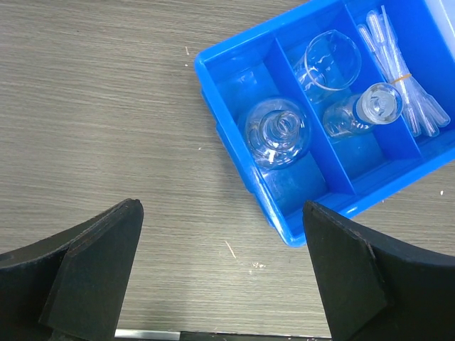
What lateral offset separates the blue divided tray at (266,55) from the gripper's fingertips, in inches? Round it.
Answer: 2 to the right
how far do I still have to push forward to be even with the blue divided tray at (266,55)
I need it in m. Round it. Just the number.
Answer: 0.22
